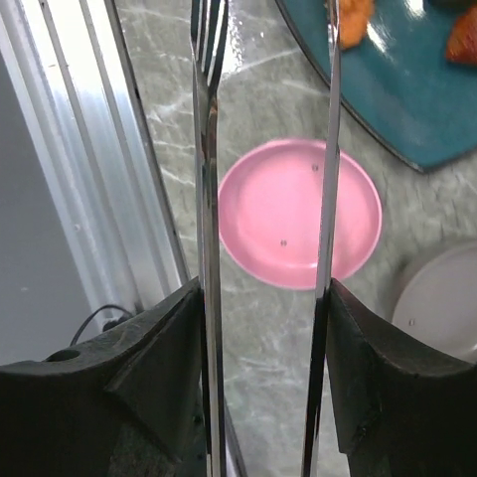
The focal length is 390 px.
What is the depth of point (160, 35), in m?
0.267
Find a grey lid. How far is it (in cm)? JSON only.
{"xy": [465, 299], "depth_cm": 29.3}
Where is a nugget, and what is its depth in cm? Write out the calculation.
Pixel: (351, 20)
Endpoints: (339, 24), (367, 24)
Size in pixels = 367 − 339 = 28 px
Physical size ≈ 1.6 cm
Depth = focal length × physical size ÷ size in pixels = 390 × 1.6 ÷ 28 = 22.3 cm
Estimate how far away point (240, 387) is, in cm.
35.2
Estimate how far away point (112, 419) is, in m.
0.065
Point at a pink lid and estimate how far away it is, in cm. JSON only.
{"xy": [300, 213], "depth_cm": 28.6}
